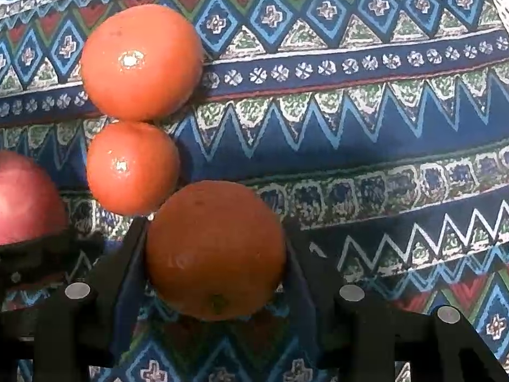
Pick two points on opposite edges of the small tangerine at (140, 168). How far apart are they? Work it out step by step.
Physical size ≈ 4.5 cm
Edges: (86, 168), (180, 168)
Apparent size = 180 - 86 = 94 px
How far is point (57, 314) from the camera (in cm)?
6.6
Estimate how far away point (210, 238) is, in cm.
9.5
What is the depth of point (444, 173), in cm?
14.9
